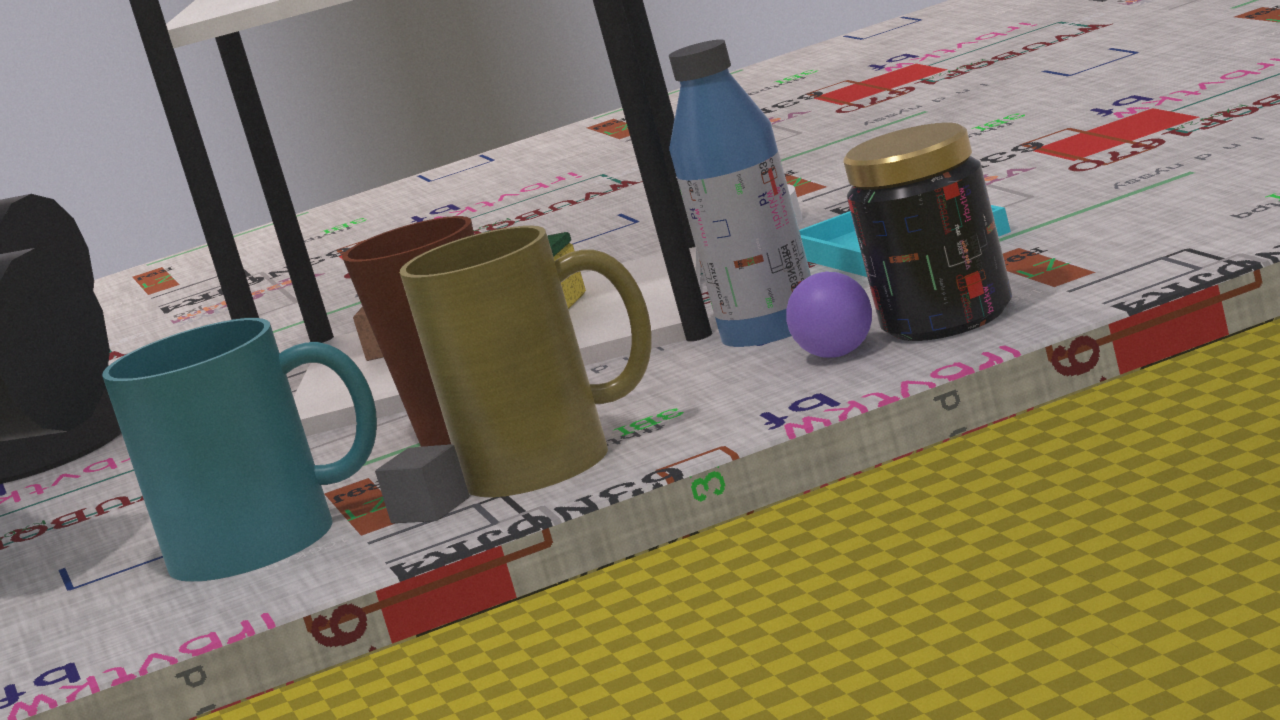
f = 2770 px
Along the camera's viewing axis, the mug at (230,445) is 1.29 m out.
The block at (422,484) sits 1.30 m from the camera.
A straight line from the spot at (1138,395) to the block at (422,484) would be 2.58 m long.
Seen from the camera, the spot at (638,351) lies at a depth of 1.33 m.
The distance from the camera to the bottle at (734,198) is 1.42 m.
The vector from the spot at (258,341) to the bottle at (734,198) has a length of 0.27 m.
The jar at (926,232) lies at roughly 1.34 m from the camera.
